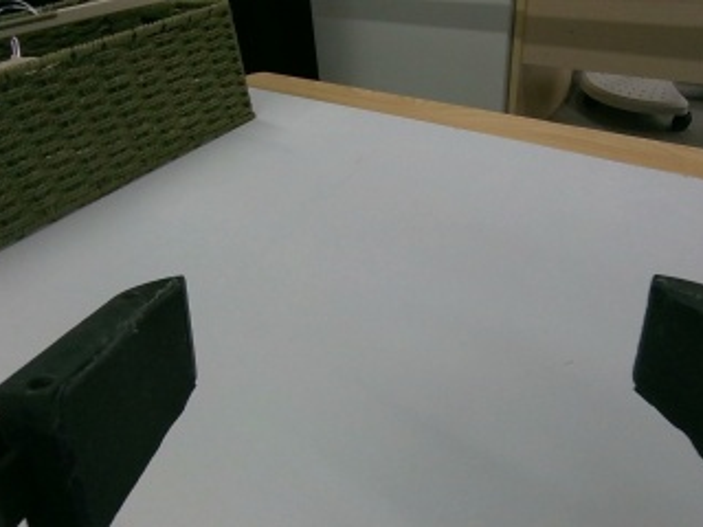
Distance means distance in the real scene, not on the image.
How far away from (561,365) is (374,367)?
0.10 meters

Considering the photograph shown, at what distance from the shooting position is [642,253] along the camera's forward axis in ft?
0.96

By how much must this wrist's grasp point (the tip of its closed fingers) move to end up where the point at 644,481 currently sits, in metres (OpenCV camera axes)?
(0.107, 0.083, 0.078)

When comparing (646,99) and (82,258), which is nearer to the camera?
(82,258)

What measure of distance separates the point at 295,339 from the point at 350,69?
160.9 centimetres

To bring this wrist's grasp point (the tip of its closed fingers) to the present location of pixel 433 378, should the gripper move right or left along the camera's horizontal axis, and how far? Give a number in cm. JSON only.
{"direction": "right", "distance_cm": 2.9}

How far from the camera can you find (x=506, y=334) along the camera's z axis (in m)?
0.26

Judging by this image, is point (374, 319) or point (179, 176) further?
point (179, 176)

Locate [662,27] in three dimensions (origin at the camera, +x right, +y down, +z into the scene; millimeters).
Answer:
(769, -584, 1141)

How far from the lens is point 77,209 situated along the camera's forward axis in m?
0.43

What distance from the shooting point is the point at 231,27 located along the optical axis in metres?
0.48

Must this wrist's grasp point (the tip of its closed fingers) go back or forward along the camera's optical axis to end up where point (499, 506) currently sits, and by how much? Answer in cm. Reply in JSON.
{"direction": "forward", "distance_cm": 7.9}

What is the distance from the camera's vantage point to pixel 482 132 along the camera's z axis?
1.610 feet

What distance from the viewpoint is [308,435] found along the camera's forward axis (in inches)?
8.96

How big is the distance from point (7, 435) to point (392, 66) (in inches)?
67.36

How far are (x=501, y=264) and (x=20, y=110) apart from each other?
37.4cm

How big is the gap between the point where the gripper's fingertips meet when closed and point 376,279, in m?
0.19

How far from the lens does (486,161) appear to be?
15.89 inches

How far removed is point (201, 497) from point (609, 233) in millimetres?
286

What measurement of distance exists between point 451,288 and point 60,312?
256 millimetres

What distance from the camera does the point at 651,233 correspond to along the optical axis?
306mm

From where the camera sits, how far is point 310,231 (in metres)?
0.36

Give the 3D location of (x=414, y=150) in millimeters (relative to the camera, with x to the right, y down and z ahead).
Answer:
(58, -104, 436)

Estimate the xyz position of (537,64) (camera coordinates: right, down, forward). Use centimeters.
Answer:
(54.9, -58.7, 138.2)

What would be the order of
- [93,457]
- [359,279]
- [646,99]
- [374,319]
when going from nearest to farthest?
[93,457], [374,319], [359,279], [646,99]

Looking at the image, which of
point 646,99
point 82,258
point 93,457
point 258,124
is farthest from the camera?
point 646,99

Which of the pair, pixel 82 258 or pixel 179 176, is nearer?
pixel 82 258
